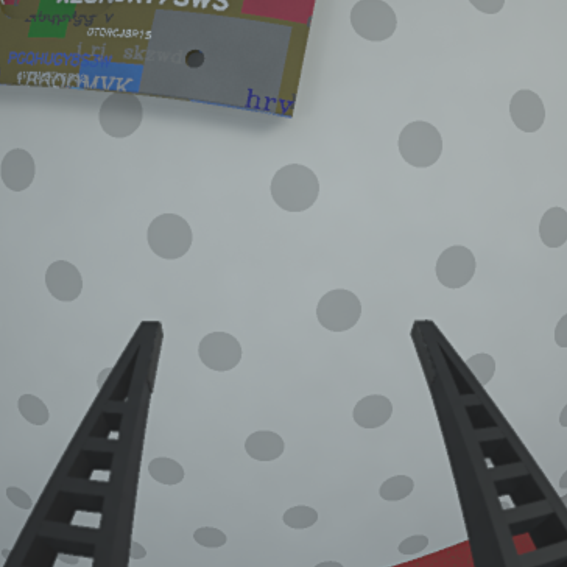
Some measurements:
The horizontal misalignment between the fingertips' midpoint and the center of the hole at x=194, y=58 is 9.2 centimeters.
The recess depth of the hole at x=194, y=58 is 0.5 centimeters.
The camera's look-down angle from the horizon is 74 degrees.
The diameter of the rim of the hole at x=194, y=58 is 0.8 centimeters.
